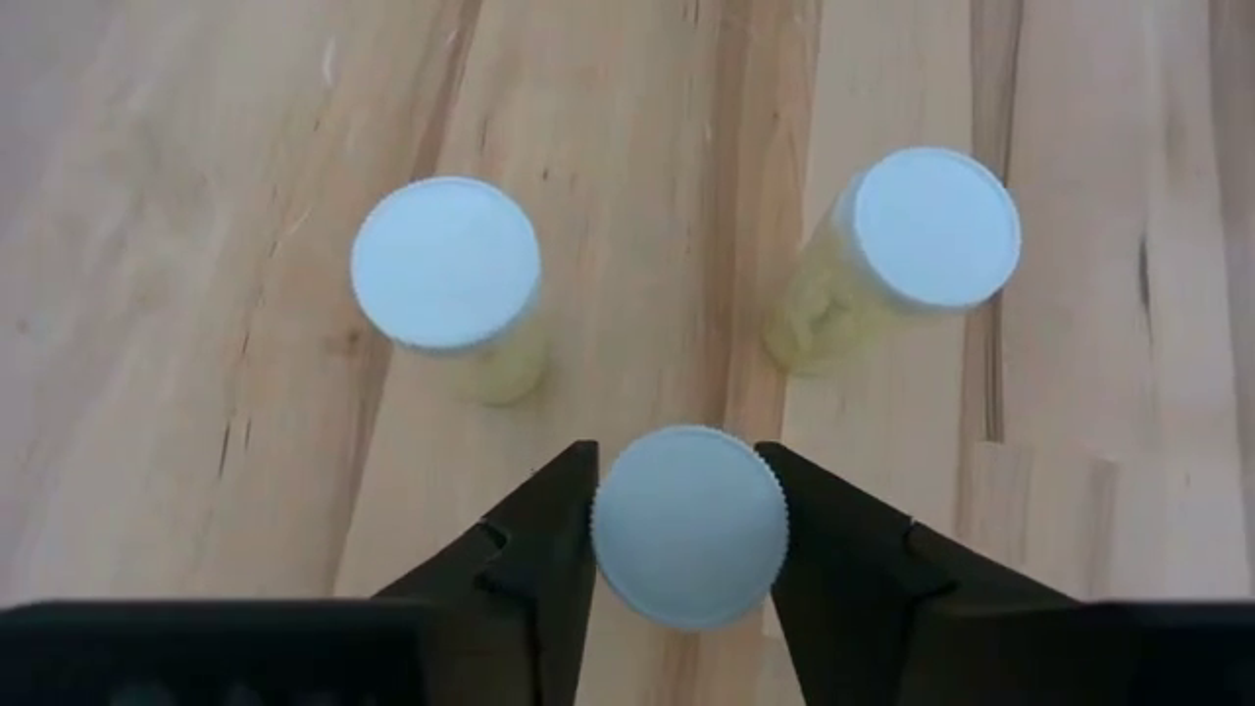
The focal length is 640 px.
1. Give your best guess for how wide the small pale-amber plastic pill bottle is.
0.026 m or so.
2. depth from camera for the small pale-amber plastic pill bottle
Estimated at 0.082 m.
